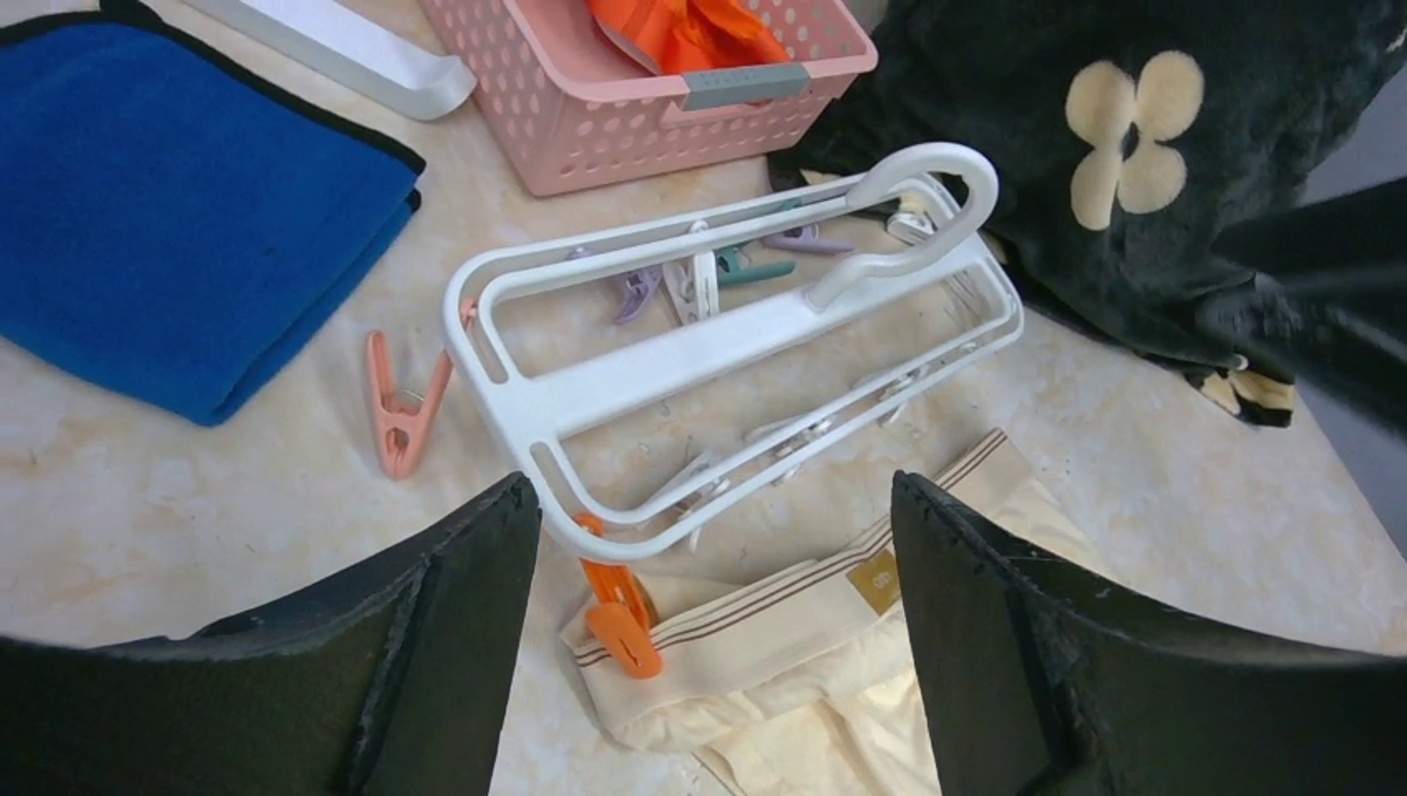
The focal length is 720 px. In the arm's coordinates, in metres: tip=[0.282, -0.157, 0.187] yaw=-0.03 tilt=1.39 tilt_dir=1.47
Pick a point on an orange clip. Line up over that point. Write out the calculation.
Orange clip: at (618, 621)
Going straight down, the gripper lands at: (577, 618)
Gap right in the image: about 0.014 m
Gap up in the image: about -0.001 m
Image right, in the arm's axes = (cos(yaw), sin(yaw)) = (cos(-0.03), sin(-0.03)) = (1.000, -0.030)
Image up, in the arm's axes = (-sin(yaw), cos(yaw)) = (0.030, 1.000)
Move = gap right * image right + gap up * image up = 0.014 * (1.000, -0.030) + (-0.001) * (0.030, 1.000) = (0.014, -0.001) m
Goal = tip + move = (0.282, -0.157) + (0.014, -0.001) = (0.296, -0.158) m
Distance to move = sqrt(0.014^2 + (-0.001)^2) = 0.014 m
Lined up to begin with (within 0.02 m)? 0.014 < 0.02, so yes
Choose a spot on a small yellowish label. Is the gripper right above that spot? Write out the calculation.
Small yellowish label: at (871, 576)
Going straight down, the gripper lands at: (577, 618)
Gap right in the image: about 0.137 m
Gap up in the image: about 0.034 m
Image right, in the arm's axes = (cos(yaw), sin(yaw)) = (cos(-0.03), sin(-0.03)) = (1.000, -0.030)
Image up, in the arm's axes = (-sin(yaw), cos(yaw)) = (0.030, 1.000)
Move = gap right * image right + gap up * image up = 0.137 * (1.000, -0.030) + 0.034 * (0.030, 1.000) = (0.138, 0.030) m
Goal = tip + move = (0.282, -0.157) + (0.138, 0.030) = (0.420, -0.127) m
Distance to move = sqrt(0.138^2 + 0.030^2) = 0.141 m
Lined up (within 0.02 m)? 0.141 >= 0.02, so no
